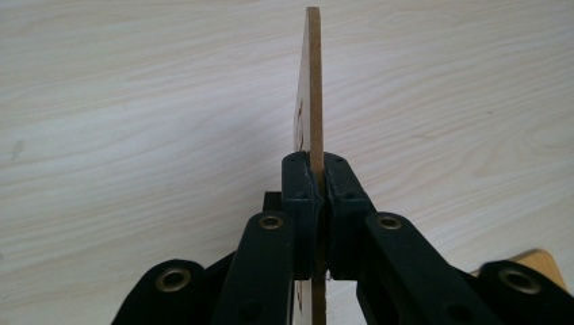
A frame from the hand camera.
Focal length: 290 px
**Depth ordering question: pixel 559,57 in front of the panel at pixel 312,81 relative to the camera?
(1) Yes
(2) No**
(2) No

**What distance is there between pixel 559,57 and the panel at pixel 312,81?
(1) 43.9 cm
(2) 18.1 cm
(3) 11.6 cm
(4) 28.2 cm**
(1) 43.9 cm

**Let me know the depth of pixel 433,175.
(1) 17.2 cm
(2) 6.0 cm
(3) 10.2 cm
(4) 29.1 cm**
(4) 29.1 cm

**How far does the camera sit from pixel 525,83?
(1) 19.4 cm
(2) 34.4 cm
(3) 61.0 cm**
(2) 34.4 cm

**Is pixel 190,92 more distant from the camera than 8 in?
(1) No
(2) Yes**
(2) Yes

